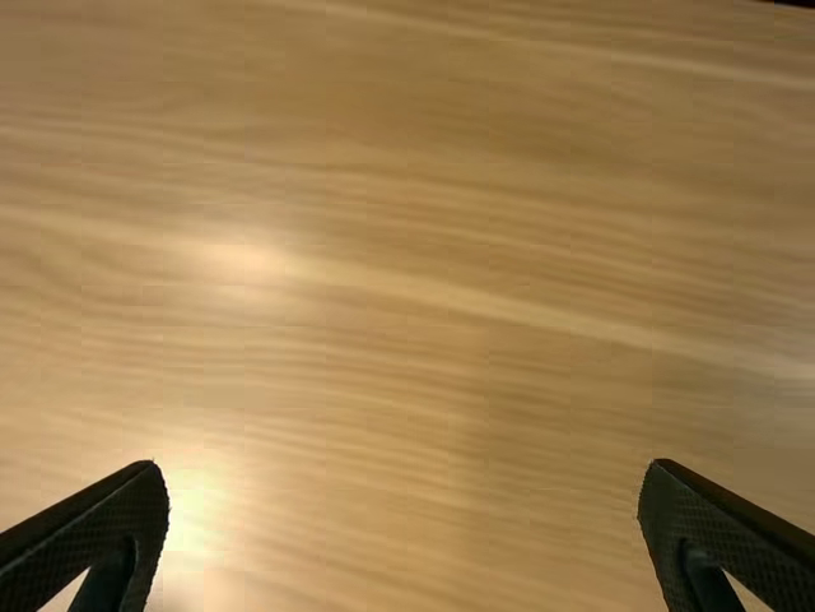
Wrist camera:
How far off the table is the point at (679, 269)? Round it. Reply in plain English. Its height is 0 cm.
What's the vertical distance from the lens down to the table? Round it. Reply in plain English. It's 25 cm up.
